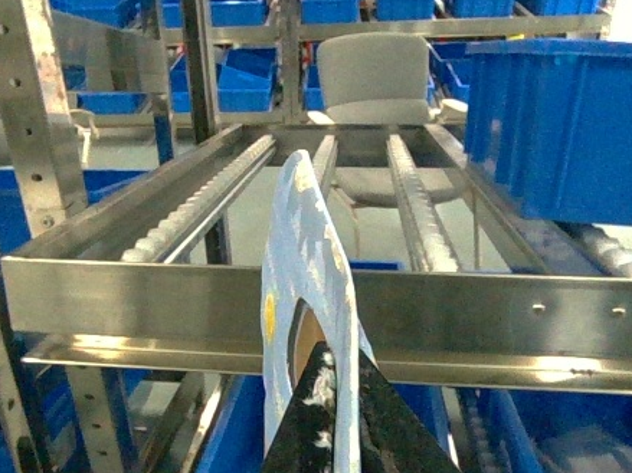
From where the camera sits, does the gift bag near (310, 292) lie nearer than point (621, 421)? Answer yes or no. yes
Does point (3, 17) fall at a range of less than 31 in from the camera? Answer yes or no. yes
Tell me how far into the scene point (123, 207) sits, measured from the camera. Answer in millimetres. 736 mm
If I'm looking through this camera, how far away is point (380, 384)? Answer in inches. 3.3 in
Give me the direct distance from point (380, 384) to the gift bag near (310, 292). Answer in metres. 0.045 m
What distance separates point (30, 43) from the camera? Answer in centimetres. 54.5 cm
